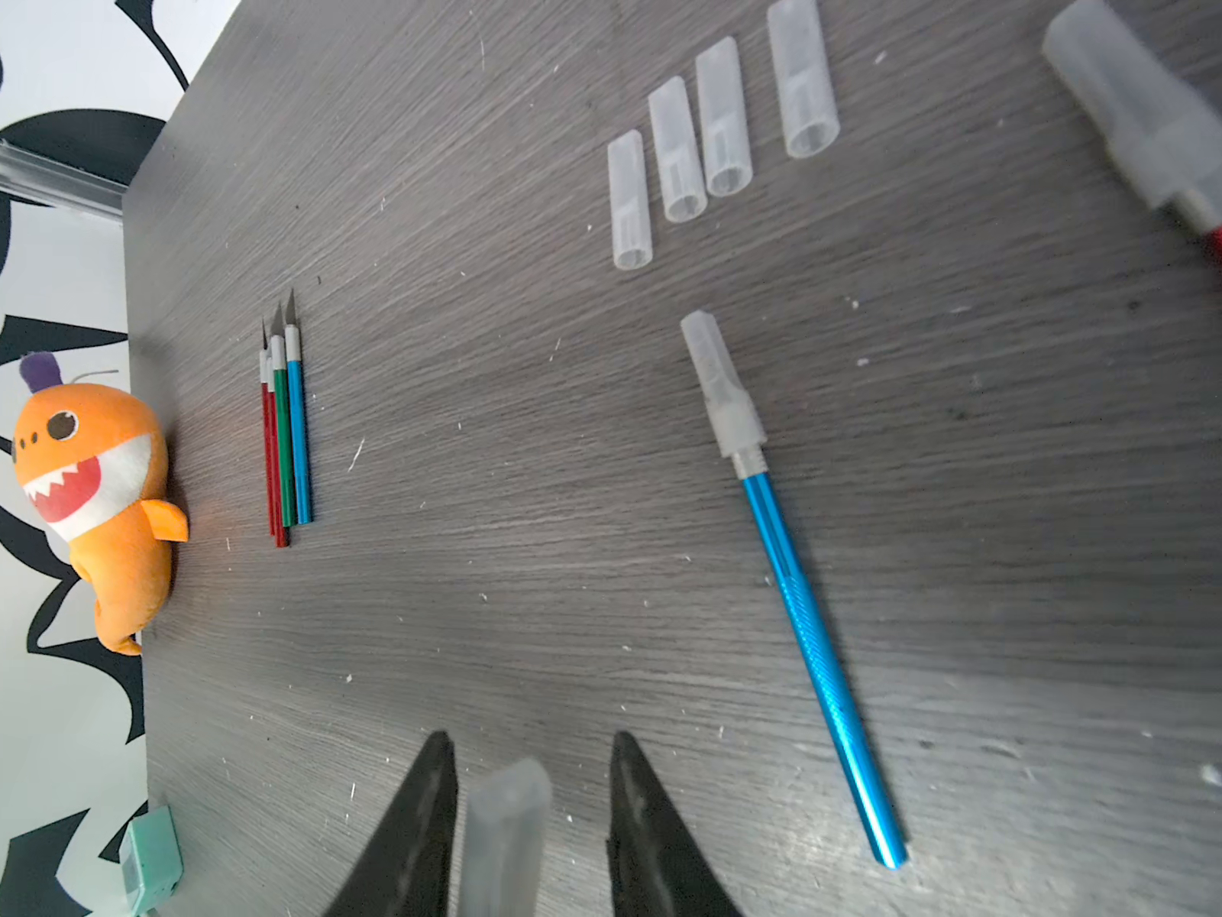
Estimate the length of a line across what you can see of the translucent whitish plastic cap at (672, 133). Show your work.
Physical size: about 4.3 cm
Opposite edges: (664, 84), (688, 219)
Apparent size = sqrt((688 - 664)^2 + (219 - 84)^2) = 137 px
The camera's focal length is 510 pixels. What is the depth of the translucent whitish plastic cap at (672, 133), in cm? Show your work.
Distance from the camera = focal length * physical size / apparent size = 510 * 4.3 / 137 = 16.0 cm
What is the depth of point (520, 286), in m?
0.209
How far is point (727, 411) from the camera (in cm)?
14.6
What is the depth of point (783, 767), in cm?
14.5
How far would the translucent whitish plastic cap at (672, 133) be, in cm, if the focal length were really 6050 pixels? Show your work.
Distance from the camera = focal length * physical size / apparent size = 6050 * 4.3 / 137 = 189.9 cm
